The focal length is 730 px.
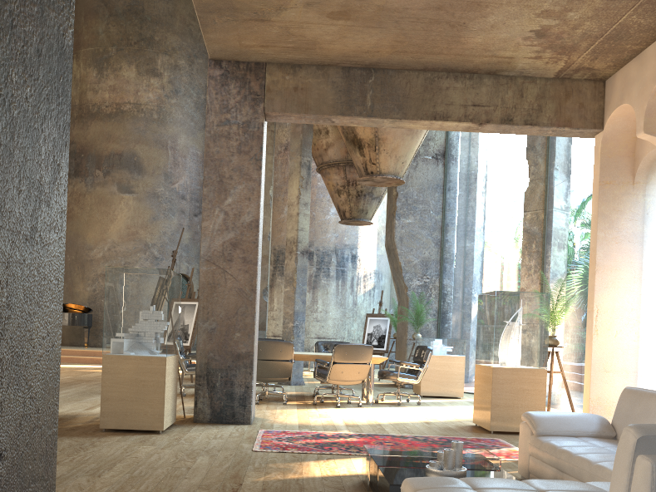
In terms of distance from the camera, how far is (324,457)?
18.8 feet

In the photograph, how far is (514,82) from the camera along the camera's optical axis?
321 inches

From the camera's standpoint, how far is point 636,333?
796 cm

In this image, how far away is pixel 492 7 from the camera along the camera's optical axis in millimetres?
6587

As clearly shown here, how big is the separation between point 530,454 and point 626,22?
13.2 ft

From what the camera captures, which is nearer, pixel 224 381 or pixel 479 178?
pixel 224 381

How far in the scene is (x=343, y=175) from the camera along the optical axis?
16.9m

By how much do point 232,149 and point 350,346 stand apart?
3.31 meters

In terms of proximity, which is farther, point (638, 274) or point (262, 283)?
point (262, 283)

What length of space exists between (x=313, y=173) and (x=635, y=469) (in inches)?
762

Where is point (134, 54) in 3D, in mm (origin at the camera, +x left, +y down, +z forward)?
(5574, -5449, 21755)

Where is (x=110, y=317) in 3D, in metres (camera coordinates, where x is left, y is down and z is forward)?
(12.54, 4.08, 41.65)

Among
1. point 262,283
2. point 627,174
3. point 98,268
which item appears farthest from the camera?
point 98,268

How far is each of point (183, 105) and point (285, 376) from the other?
14167 millimetres

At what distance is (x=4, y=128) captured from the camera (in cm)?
94

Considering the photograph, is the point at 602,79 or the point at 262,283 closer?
the point at 602,79

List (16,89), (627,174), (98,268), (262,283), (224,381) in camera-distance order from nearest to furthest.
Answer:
(16,89)
(224,381)
(627,174)
(262,283)
(98,268)

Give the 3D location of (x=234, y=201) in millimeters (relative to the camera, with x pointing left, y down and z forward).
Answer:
(998, -462, 7849)

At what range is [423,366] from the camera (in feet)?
34.9

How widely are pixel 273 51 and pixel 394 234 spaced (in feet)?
23.6

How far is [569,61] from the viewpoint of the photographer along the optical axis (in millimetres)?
7715

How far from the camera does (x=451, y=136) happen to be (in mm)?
27907

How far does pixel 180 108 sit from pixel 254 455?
1780 centimetres
